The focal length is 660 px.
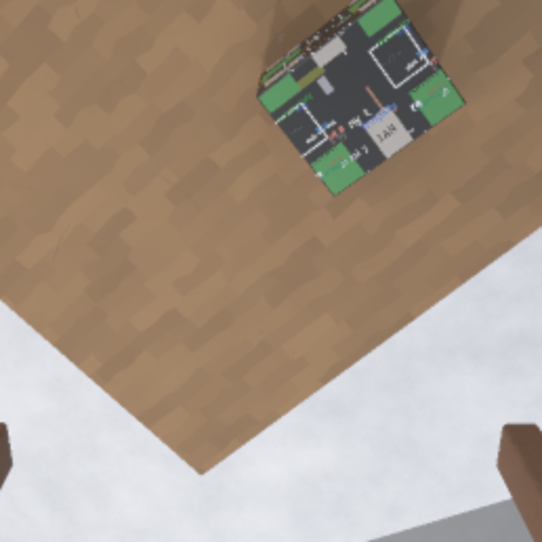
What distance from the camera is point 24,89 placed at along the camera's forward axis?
0.34 meters

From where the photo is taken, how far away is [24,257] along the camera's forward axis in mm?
385

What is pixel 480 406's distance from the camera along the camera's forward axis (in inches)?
16.71

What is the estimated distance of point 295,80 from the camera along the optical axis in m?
0.27

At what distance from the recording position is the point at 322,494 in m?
0.46

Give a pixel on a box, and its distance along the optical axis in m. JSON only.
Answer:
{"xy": [358, 91], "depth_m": 0.275}

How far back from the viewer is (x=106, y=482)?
455 mm

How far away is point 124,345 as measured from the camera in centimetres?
40.9
